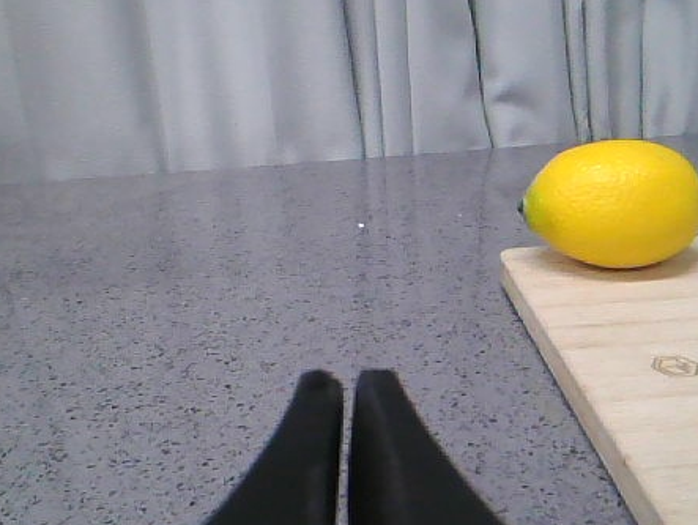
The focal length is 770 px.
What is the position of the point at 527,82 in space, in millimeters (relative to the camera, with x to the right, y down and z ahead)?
(165, -166, 709)

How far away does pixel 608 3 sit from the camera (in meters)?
0.684

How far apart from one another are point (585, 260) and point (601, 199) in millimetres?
35

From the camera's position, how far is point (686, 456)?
10.02 inches

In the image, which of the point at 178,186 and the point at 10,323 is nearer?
the point at 10,323

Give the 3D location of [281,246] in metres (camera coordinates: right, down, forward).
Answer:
(-0.045, -0.011, 0.516)

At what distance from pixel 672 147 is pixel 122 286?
49.2 cm

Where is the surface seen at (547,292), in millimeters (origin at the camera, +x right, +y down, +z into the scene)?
(95, 14, 375)

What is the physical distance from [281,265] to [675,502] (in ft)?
0.955

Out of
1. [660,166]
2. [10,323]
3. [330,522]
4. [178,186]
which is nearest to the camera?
[330,522]

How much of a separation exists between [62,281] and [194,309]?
0.108m

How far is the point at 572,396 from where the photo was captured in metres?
0.308

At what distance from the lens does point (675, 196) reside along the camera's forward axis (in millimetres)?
363

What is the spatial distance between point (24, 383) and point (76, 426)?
0.054 meters

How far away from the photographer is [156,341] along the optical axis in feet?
1.304

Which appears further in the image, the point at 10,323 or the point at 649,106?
the point at 649,106

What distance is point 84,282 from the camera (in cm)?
48.0

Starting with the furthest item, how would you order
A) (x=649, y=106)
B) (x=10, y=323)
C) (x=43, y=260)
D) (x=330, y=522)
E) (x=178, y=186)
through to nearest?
(x=649, y=106), (x=178, y=186), (x=43, y=260), (x=10, y=323), (x=330, y=522)

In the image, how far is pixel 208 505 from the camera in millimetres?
277

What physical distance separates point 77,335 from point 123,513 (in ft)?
0.516

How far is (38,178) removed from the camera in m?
0.721

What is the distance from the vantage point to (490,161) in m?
0.683

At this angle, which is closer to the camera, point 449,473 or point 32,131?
point 449,473
